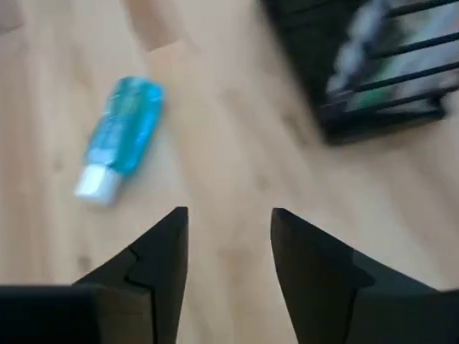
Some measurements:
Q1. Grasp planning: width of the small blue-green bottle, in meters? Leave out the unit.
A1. 0.035

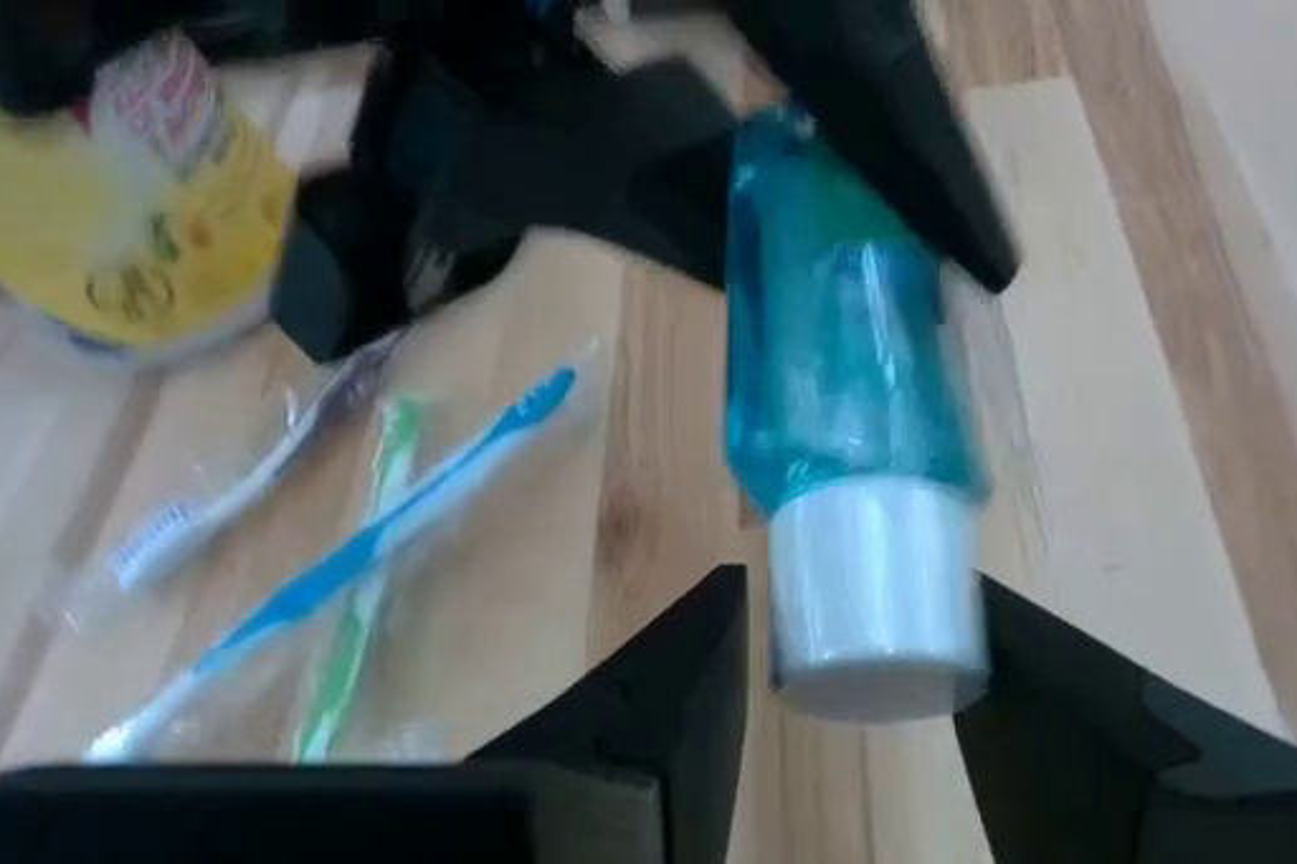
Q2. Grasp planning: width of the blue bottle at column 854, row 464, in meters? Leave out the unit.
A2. 0.031

